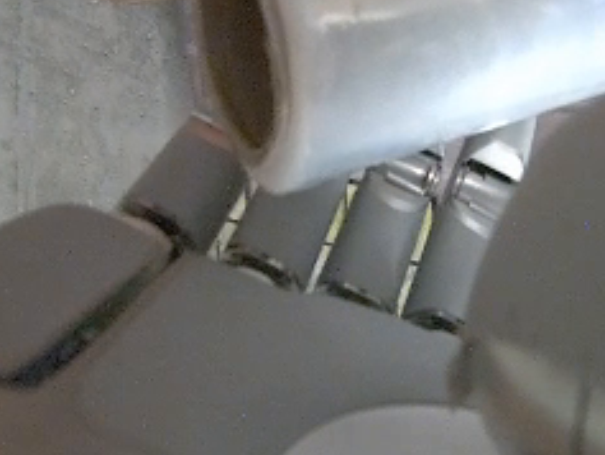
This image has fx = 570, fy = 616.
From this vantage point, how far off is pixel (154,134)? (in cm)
Roughly 82.3cm from the viewpoint.
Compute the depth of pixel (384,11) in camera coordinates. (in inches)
Close to 3.3in.
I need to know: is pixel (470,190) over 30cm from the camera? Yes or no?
No.
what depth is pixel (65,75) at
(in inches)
Somewhere near 27.2in.
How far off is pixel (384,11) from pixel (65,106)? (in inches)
Approximately 26.7in.
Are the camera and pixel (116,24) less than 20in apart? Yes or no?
No.
